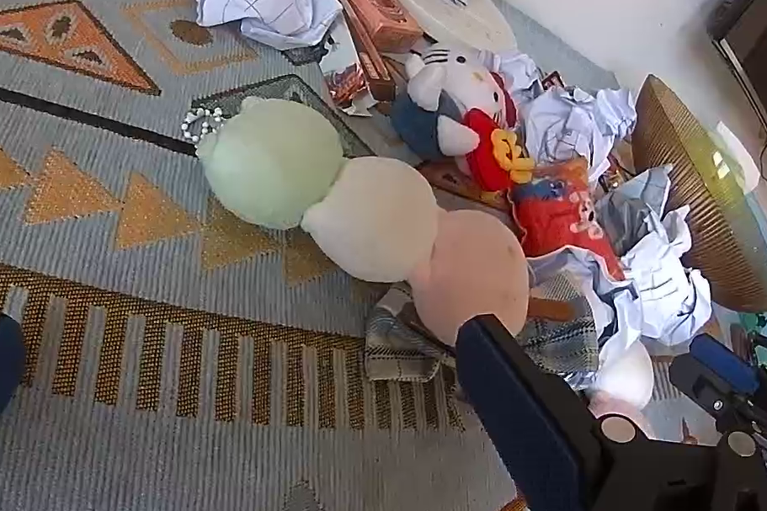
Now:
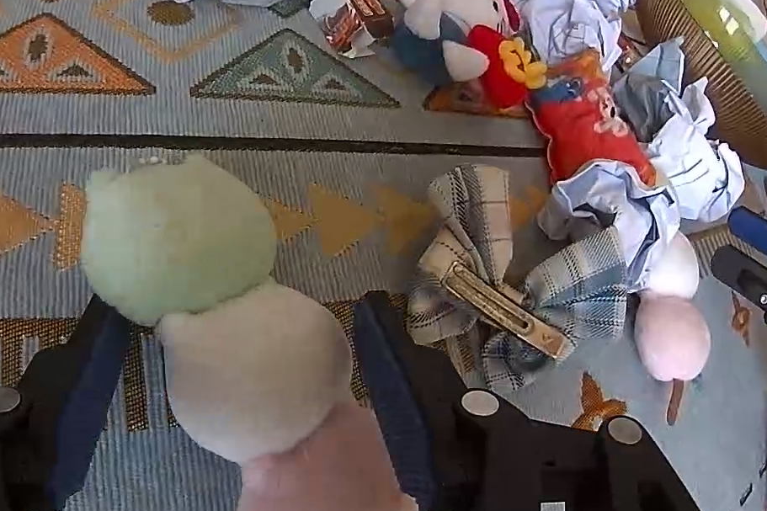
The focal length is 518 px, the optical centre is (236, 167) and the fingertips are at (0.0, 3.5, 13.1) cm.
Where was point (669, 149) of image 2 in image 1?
[641, 264]
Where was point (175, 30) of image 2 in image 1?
[191, 48]
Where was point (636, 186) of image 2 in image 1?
[603, 276]
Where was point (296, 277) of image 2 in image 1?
[256, 294]
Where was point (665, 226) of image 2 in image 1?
[626, 325]
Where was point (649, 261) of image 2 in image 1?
[604, 356]
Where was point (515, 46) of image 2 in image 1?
[508, 137]
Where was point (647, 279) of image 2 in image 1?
[600, 378]
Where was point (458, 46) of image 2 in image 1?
[453, 123]
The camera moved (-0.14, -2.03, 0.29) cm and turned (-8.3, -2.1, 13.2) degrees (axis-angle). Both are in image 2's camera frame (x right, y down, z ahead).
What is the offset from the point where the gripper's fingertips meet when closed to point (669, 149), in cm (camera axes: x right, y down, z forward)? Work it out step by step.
Match in image 1: (641, 264)
Lens distortion: too large to triangulate
Depth by eye ≈ 20.2 cm
Right of the camera ≈ 22.8 cm
Down from the camera ≈ -1.0 cm
Offset = (right, down, depth) - fingertips = (22.8, -1.0, 20.2) - (0.0, 3.5, 13.1) = (22.8, -4.5, 7.1) cm
Is that point where the fingertips would close? no
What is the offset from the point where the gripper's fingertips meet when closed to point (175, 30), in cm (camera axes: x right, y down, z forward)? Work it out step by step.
Match in image 1: (191, 48)
Lens distortion: small
With the camera's turn undone = (191, 48) rotated by (8.3, 2.1, -13.2) degrees = (173, -21)
Parallax in y = -21 - 30 = -51 px
Pixels from centre = -21 - 167 = -188 px
Depth = (focal length * move down - pixels from centre * move ahead) / parallax = (518 * (-2.03) - (-188) * 0.29) / (-51) = (-1051.54 - (-54.52)) / (-51) = -997.02 / (-51) = 19.5 cm
Right of the camera ≈ -2.4 cm
Down from the camera ≈ -5.3 cm
Offset = (right, down, depth) - fingertips = (-2.4, -5.3, 19.5) - (0.0, 3.5, 13.1) = (-2.4, -8.8, 6.4) cm
Is that point where the fingertips would close? no
